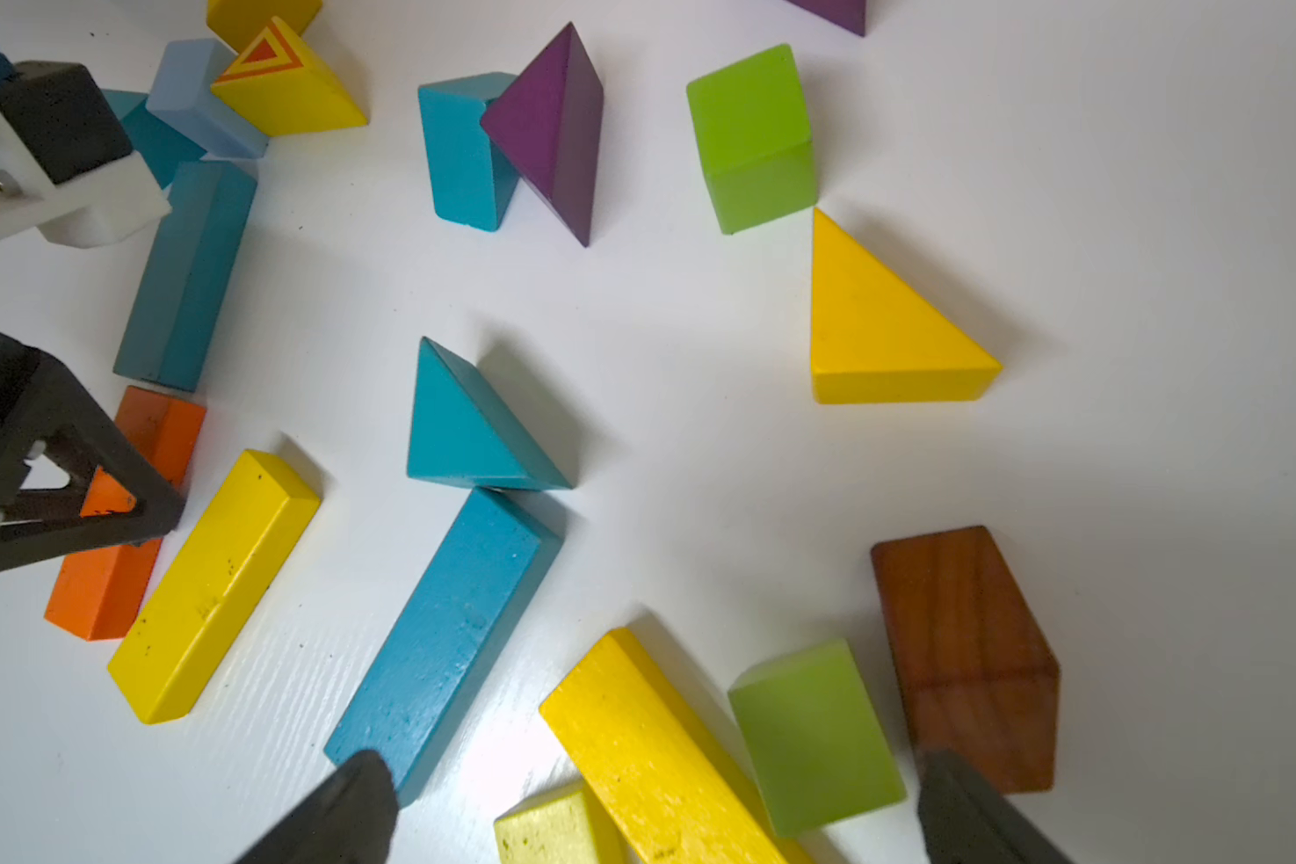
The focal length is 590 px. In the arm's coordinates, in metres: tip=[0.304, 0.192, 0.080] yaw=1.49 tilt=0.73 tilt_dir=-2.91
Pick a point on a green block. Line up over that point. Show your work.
Green block: pixel (814, 739)
Where the gripper would land: (715, 713)
Offset right in the image ≈ 0.026 m
Offset up in the image ≈ 0.000 m
Image right, in the arm's axes = (cos(yaw), sin(yaw)) = (cos(1.49), sin(1.49)) = (0.081, 0.997)
Image up, in the arm's axes = (-sin(yaw), cos(yaw)) = (-0.997, 0.081)
Move = offset right × image right + offset up × image up = 0.026 × (0.081, 0.997) + 0.000 × (-0.997, 0.081) = (0.002, 0.026) m
New position = tip + move = (0.304, 0.192) + (0.002, 0.026) = (0.306, 0.218) m
Distance to move = √(0.002² + 0.026²) = 0.026 m
Lined up before moving (within 0.02 m)? 0.026 ≥ 0.02, so no
